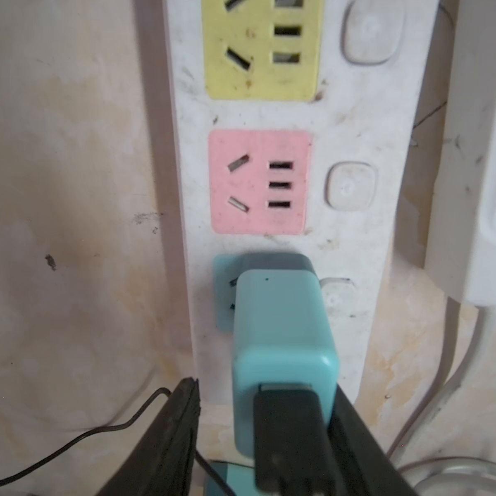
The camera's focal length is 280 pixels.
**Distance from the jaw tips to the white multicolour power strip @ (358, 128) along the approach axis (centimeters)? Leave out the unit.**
3.1

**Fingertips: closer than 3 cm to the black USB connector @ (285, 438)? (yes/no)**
no

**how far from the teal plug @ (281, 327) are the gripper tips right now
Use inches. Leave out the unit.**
1.5

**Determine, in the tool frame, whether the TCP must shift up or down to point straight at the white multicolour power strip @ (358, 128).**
up

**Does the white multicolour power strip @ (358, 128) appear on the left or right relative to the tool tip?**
right

